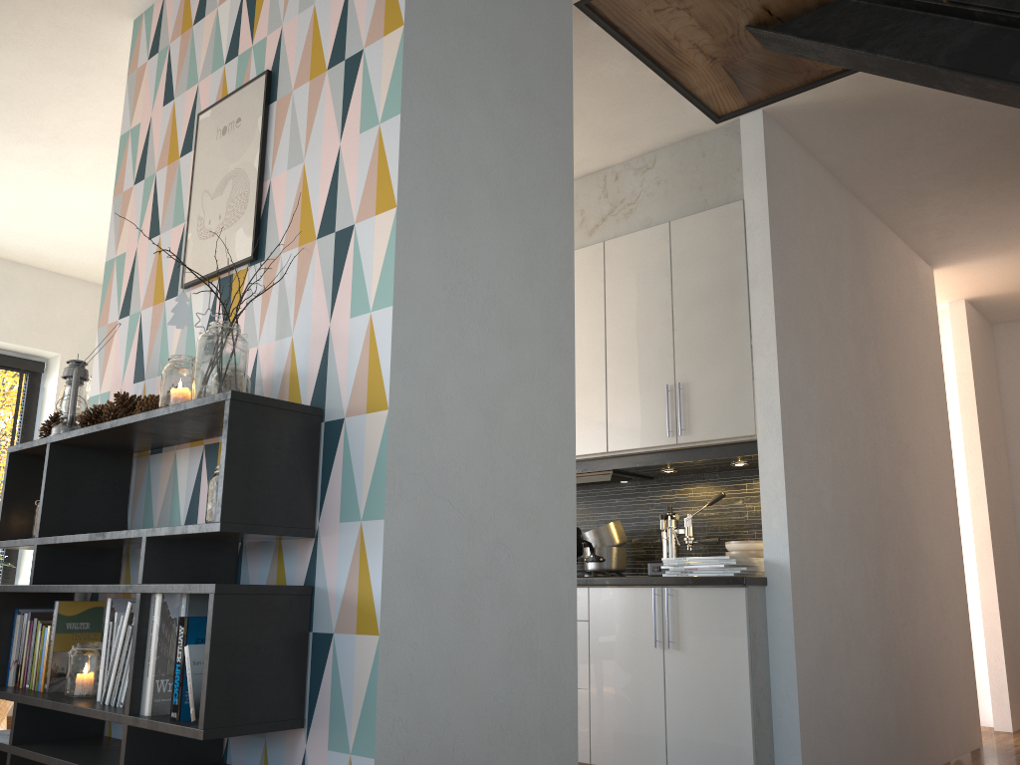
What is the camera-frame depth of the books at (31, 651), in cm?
256.6
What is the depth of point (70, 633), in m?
2.387
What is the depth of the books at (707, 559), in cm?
353.5
